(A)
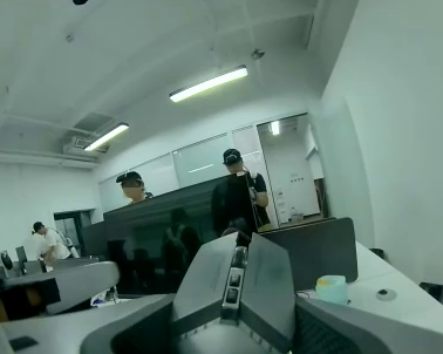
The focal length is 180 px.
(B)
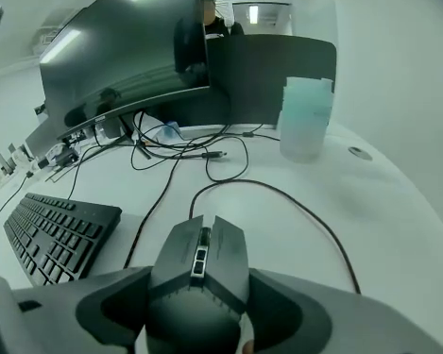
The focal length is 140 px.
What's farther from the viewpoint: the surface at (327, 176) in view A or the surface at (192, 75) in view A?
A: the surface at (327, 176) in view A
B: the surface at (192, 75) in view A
B

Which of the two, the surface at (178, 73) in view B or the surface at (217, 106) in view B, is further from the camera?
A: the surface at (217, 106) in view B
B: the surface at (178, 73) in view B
A

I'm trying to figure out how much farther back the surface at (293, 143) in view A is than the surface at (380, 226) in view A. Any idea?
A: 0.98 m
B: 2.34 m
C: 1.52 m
C

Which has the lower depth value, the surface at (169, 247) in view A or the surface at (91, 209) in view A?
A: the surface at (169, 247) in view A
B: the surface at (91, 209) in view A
A

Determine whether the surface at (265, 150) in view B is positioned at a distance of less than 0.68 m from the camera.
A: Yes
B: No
A

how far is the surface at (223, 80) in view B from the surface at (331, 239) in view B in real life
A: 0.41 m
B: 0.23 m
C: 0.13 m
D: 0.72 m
A

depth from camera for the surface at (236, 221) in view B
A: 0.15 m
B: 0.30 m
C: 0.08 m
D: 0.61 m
A

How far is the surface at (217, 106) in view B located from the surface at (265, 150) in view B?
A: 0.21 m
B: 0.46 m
A

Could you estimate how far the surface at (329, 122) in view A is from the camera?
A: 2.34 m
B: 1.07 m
A

